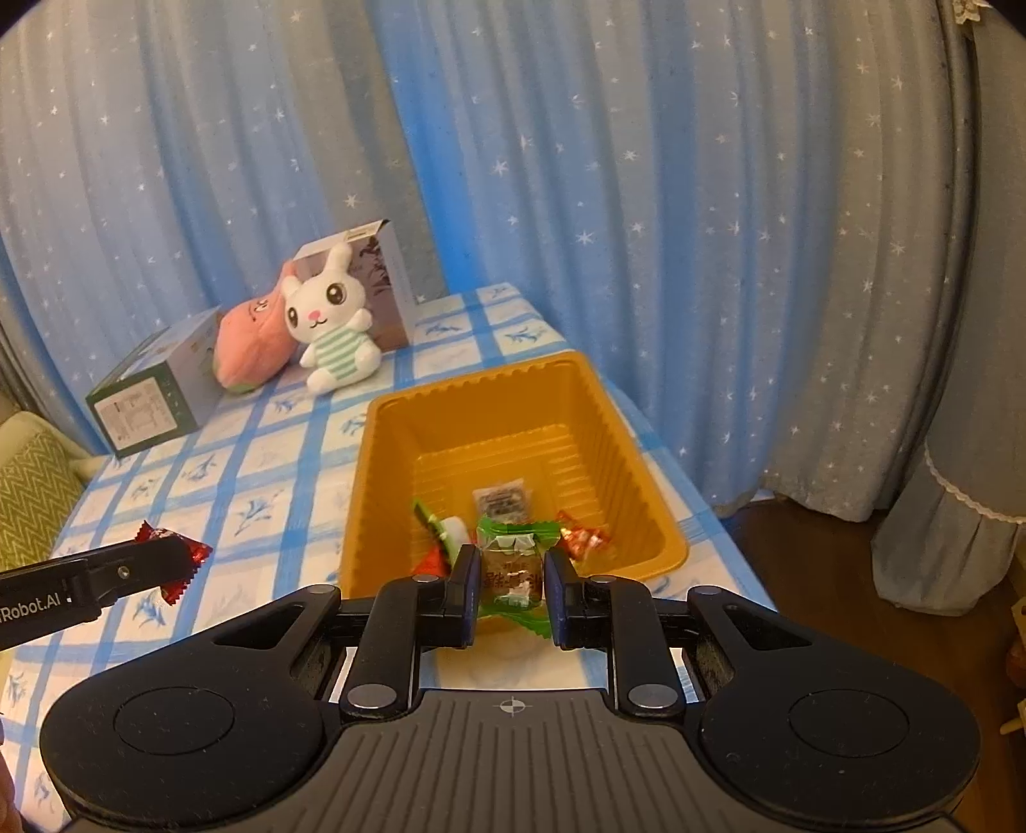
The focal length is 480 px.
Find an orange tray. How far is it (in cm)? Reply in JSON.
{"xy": [539, 420], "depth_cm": 48.6}
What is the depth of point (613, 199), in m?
0.757
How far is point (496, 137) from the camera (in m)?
0.715
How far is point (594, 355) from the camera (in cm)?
95.8
